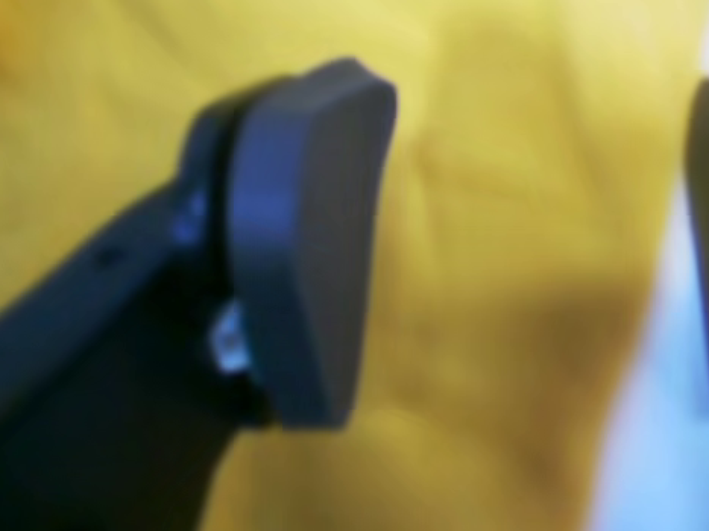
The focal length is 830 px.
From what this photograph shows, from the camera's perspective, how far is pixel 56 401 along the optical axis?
7.1cm

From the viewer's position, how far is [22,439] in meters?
0.07

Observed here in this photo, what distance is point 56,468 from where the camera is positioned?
7.3 cm

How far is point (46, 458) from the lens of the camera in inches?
2.81
